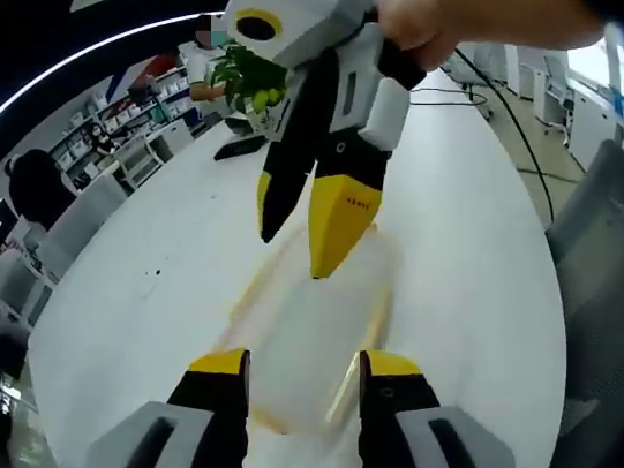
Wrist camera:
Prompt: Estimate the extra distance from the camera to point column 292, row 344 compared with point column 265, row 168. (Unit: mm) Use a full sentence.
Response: Relative to the camera, point column 292, row 344 is deeper than point column 265, row 168 by 65 mm.

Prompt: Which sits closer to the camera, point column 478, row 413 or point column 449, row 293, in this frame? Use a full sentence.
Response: Of point column 478, row 413 and point column 449, row 293, the lower depth value goes to point column 478, row 413.

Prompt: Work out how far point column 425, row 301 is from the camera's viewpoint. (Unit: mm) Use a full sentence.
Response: Point column 425, row 301 lies at roughly 219 mm from the camera.

